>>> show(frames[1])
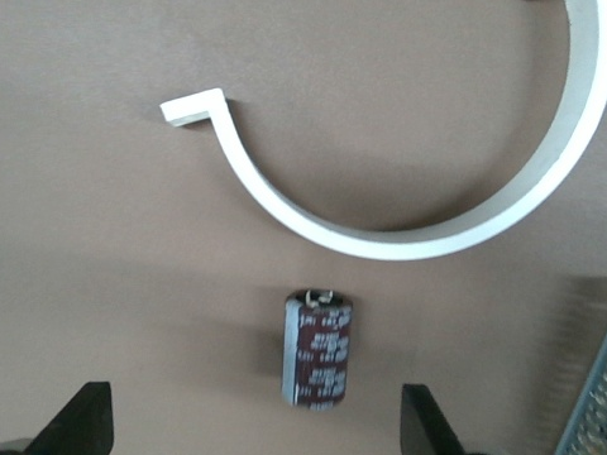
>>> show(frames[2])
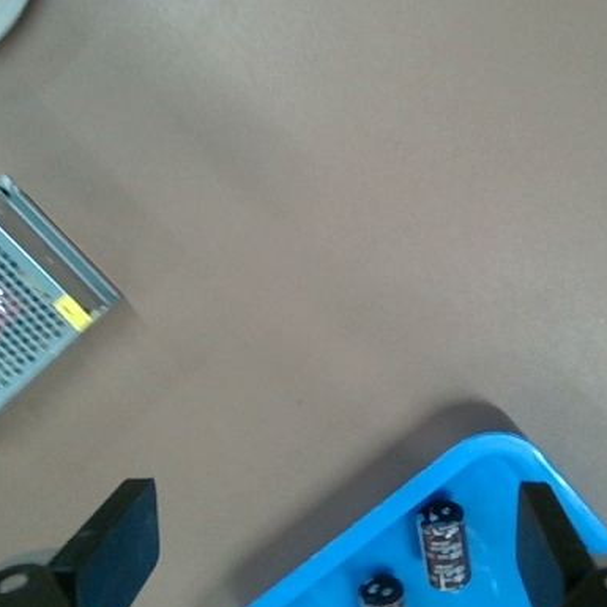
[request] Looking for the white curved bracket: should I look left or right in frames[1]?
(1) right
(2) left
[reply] (1) right
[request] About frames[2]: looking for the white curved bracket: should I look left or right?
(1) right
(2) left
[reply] (2) left
